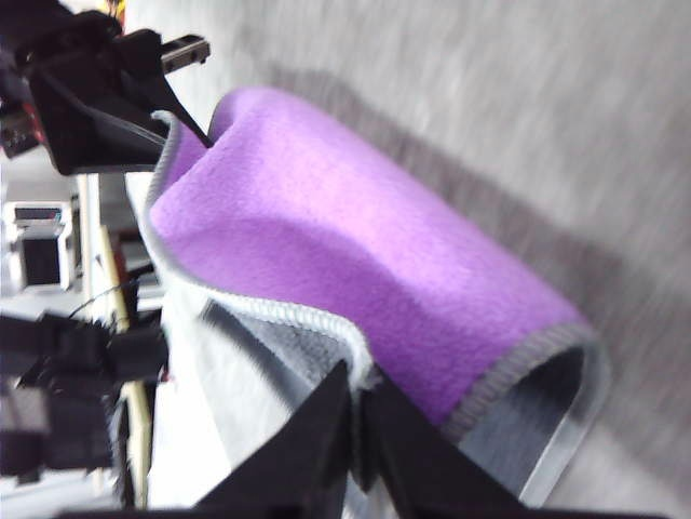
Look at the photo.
**What's the depth of the spot at pixel (x=477, y=237) in this frame? Answer in a sentence.**
I'd estimate 13.9 centimetres.

**Depth estimate for the spot at pixel (x=367, y=222), please. Answer in a sentence.**
It's about 15.9 centimetres away.

**Tell me how far into the scene the spot at pixel (x=503, y=84) sits, measured from the camera. Tell me briefly.**
About 13.2 centimetres.

**Which is at a greater distance from the camera, the spot at pixel (x=227, y=31) or the spot at pixel (x=310, y=160)? Answer in a sentence.**
It's the spot at pixel (x=227, y=31).

**Estimate how far from the lens the spot at pixel (x=335, y=63) is. Tell me briefly.**
20.9 centimetres, roughly.

